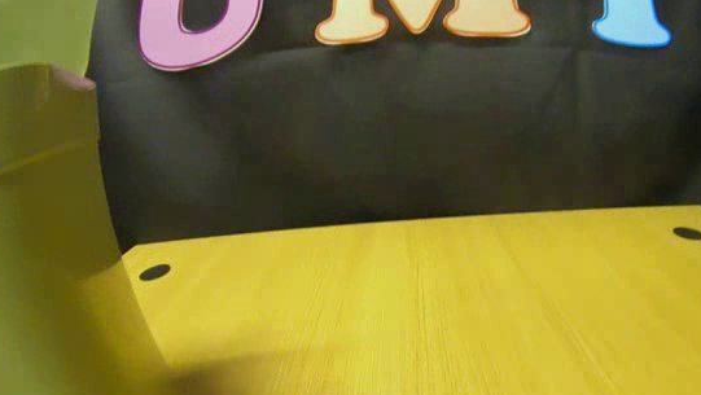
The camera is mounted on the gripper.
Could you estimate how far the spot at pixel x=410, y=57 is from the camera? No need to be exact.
Its depth is about 0.62 m.
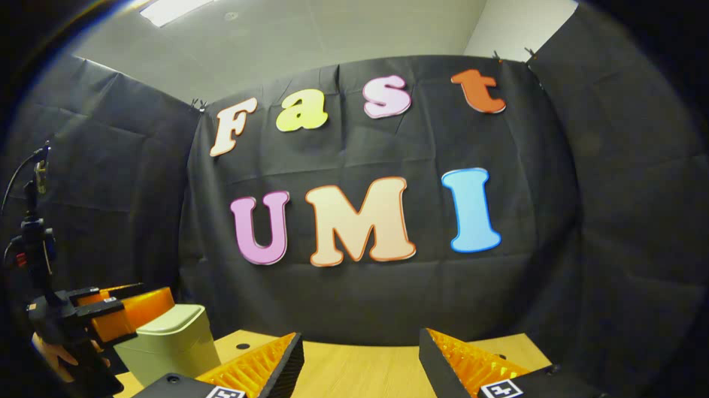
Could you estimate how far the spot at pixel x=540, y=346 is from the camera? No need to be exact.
Its depth is about 0.50 m.
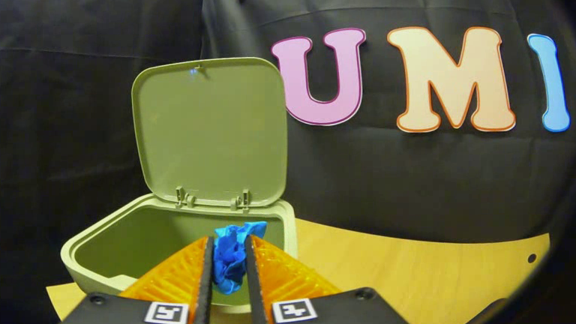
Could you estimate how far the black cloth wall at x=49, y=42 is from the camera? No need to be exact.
Its depth is about 0.45 m.
